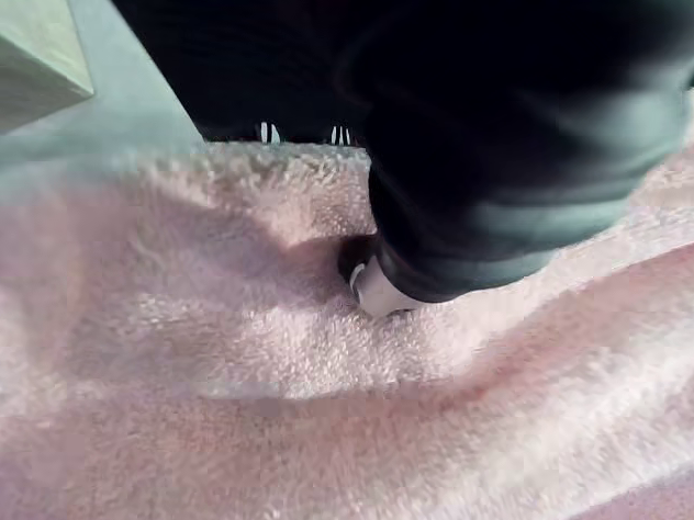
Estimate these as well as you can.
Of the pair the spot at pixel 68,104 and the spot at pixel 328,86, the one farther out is the spot at pixel 68,104.
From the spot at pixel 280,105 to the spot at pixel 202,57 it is 1.8 centimeters.
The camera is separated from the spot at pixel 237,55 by 7.2 centimeters.
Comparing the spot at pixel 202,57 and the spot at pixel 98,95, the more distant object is the spot at pixel 98,95.
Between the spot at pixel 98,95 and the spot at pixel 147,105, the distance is 2.7 centimeters.
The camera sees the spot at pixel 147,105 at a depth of 17.5 centimeters.
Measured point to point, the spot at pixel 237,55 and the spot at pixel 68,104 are 15.8 centimeters apart.
